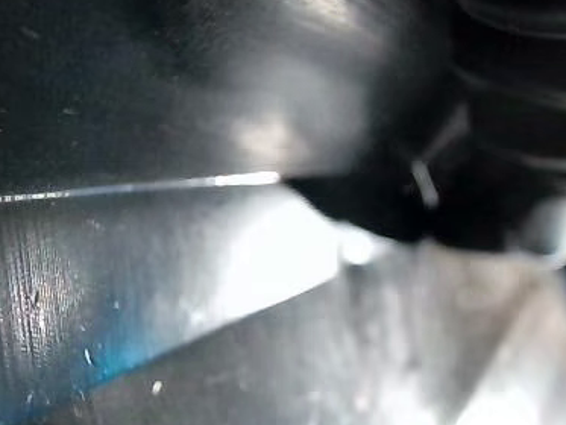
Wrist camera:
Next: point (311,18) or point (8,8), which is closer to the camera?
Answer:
point (8,8)
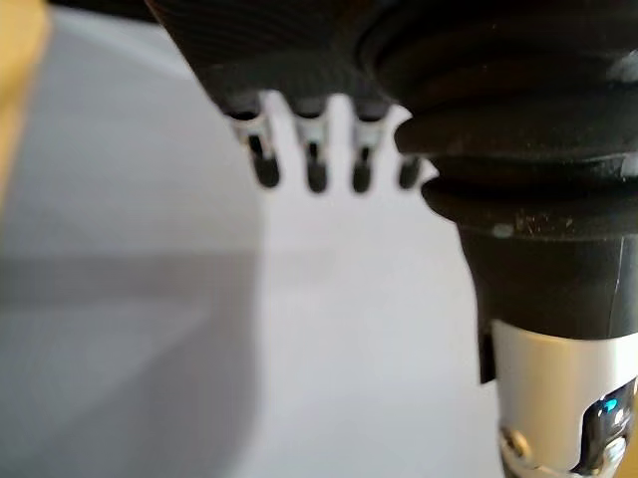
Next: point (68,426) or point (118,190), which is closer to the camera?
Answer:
point (68,426)
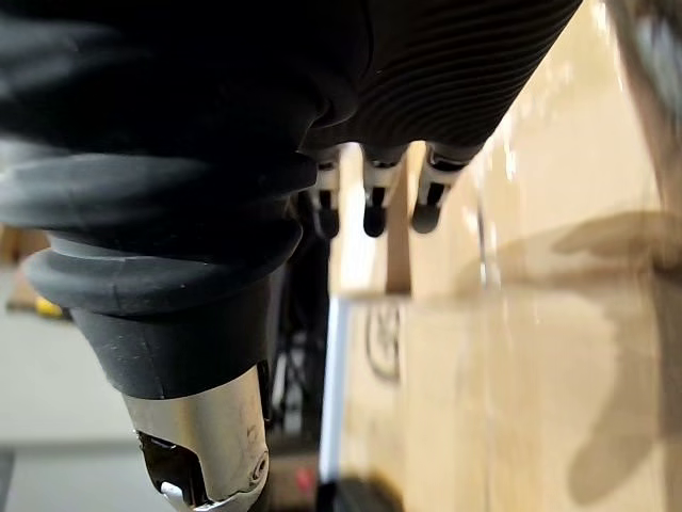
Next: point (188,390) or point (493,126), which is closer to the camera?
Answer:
point (188,390)
